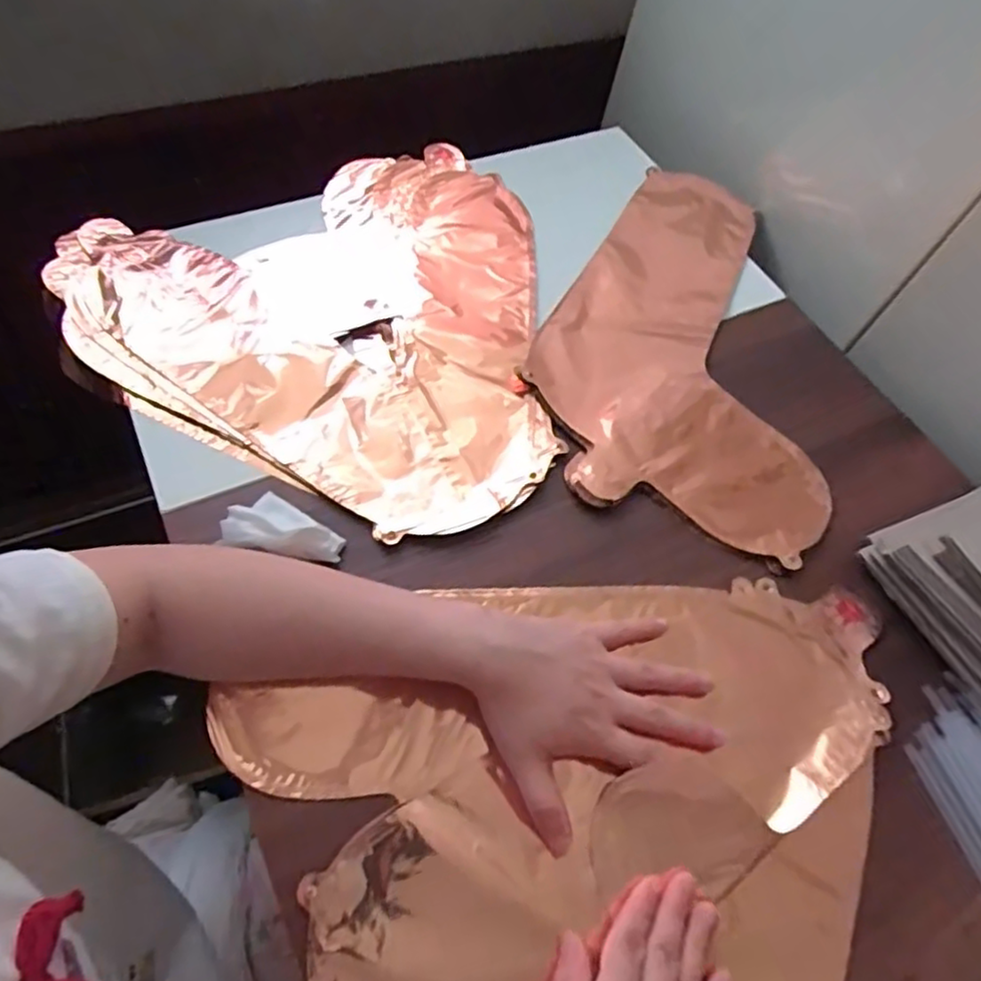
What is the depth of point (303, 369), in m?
0.544
